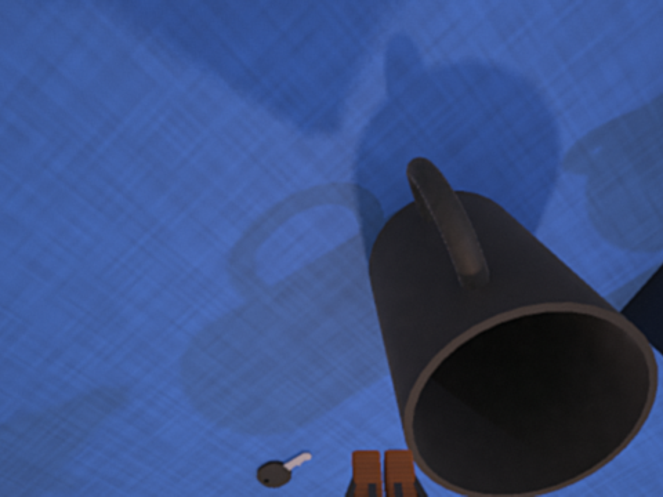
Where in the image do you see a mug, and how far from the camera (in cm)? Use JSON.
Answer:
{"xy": [513, 374], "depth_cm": 21.7}

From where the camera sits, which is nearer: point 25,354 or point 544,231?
point 544,231

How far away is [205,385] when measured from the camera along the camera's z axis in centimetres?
28.0

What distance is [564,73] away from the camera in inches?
8.24

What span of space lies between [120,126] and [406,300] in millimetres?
154

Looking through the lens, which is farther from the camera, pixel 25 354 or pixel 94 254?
pixel 25 354

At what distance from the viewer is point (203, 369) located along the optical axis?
0.28m

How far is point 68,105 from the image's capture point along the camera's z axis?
0.691ft

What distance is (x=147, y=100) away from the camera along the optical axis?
0.21m

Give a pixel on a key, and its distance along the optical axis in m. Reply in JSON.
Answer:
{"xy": [279, 471], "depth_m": 0.309}

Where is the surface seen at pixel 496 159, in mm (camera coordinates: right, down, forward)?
(85, -45, 226)

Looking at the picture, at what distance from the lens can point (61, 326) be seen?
0.26 m

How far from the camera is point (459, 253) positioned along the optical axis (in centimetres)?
14.1

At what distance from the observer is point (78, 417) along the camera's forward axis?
28.7cm

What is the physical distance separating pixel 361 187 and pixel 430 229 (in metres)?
0.05

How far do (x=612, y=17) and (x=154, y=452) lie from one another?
35.7 cm

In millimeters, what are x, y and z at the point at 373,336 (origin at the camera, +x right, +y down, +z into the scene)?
(26, 53, 269)

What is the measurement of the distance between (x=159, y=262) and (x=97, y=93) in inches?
3.40
